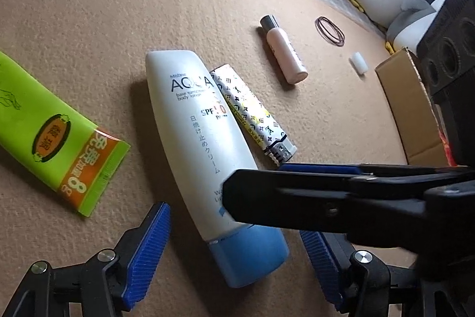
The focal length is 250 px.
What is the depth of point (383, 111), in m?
0.297
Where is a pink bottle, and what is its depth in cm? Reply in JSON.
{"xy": [291, 66], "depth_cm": 20.3}
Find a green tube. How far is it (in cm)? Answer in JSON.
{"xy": [61, 146], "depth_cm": 10.3}
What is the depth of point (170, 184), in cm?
13.6
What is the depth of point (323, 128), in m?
0.216
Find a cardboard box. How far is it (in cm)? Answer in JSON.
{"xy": [410, 103], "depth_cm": 28.1}
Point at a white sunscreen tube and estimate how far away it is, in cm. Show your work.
Pixel: (202, 137)
Endpoints: (175, 178), (247, 147)
Size in the image = sqrt((247 - 175)^2 + (178 - 147)^2) = 78 px
Real size: about 4.2 cm
Depth = focal length * real size / size in the image = 250 * 4.2 / 78 = 13.5 cm
